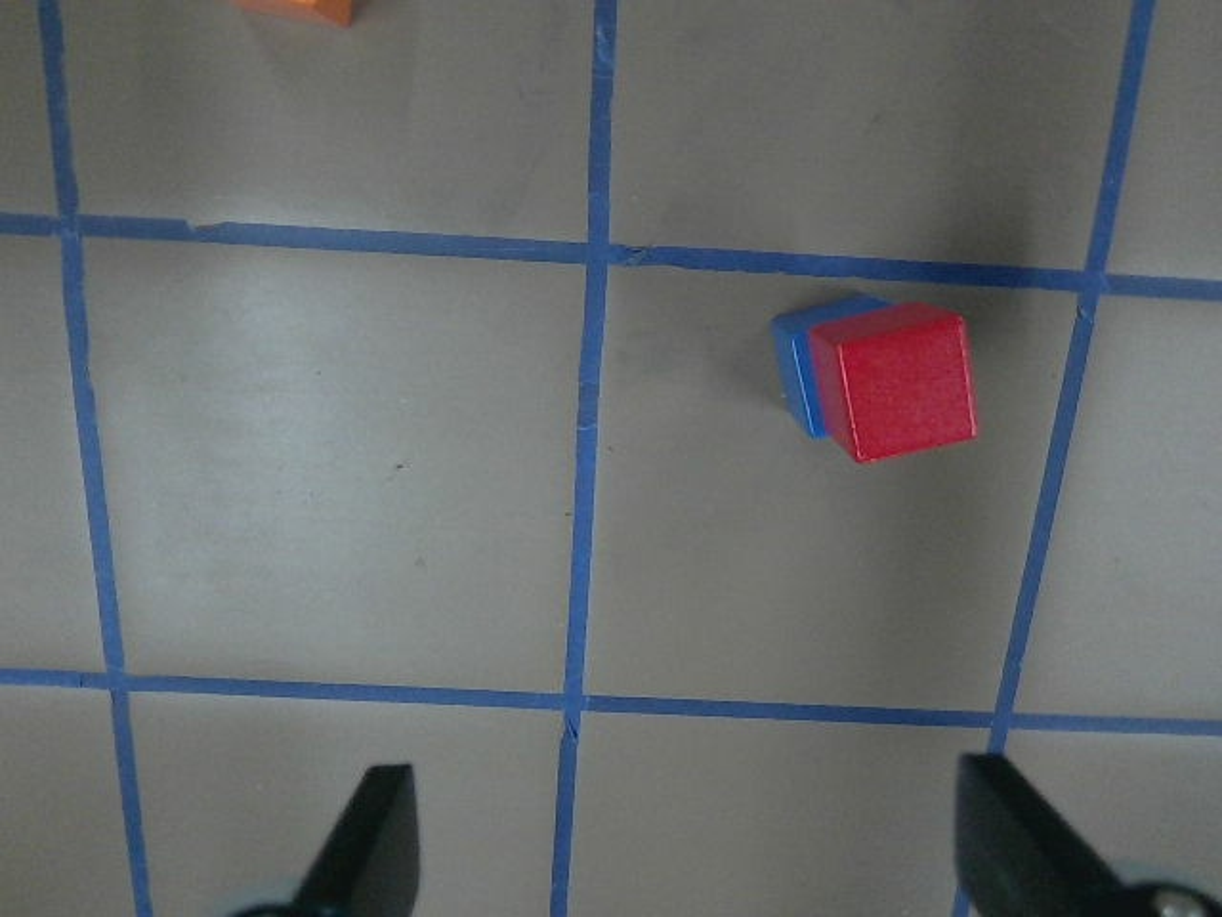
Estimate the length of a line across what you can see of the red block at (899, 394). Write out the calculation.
Actual span ≈ 5.9 cm
Edge pixels: (880, 310), (912, 452)
Span in pixels = √((912 - 880)² + (452 - 310)²) = 146 px
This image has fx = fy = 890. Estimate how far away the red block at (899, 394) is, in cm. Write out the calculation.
Distance from the camera = focal length · actual span / span in pixels = 890 · 5.9 / 146 = 36.0 cm
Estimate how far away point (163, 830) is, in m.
0.504
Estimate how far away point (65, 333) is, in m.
0.423
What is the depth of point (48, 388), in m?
0.431
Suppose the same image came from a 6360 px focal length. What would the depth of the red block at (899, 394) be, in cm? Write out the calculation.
Distance from the camera = focal length · actual span / span in pixels = 6360 · 5.9 / 146 = 257.0 cm
